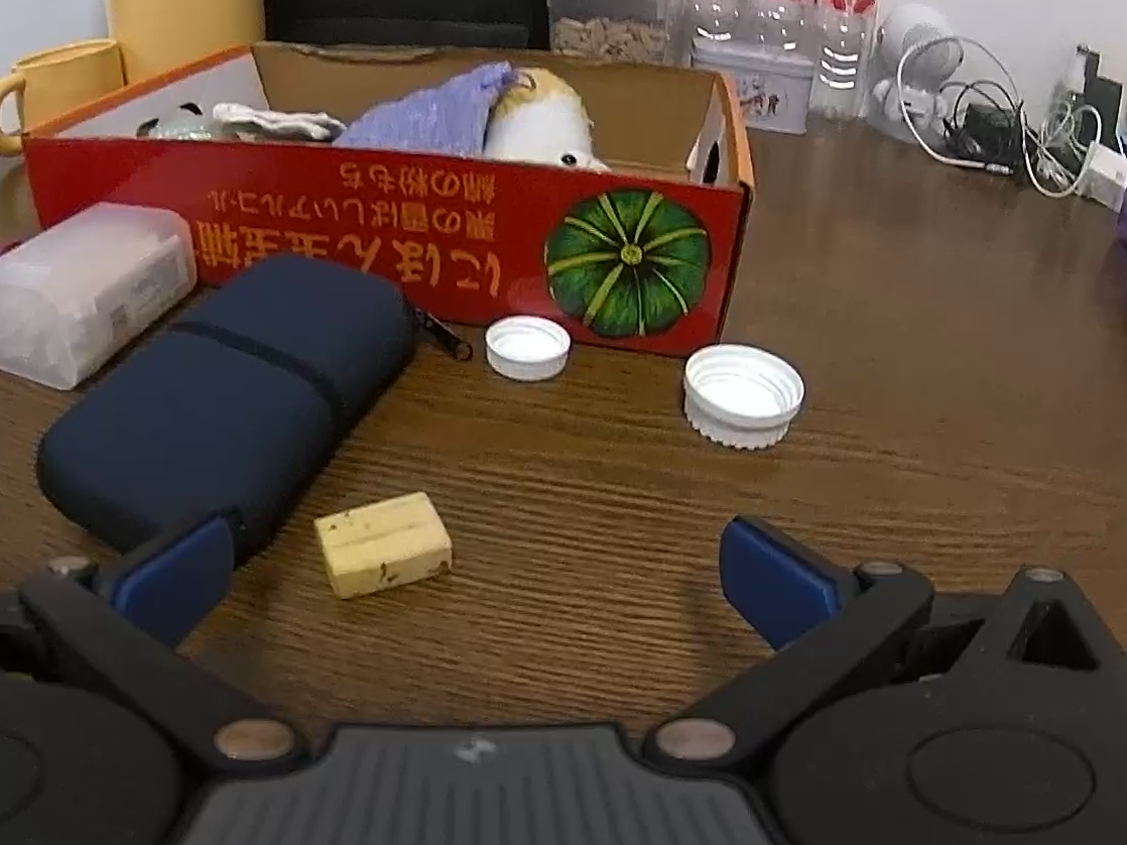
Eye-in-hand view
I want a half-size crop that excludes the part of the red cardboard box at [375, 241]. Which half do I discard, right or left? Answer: left
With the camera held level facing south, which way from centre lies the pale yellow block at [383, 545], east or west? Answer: east
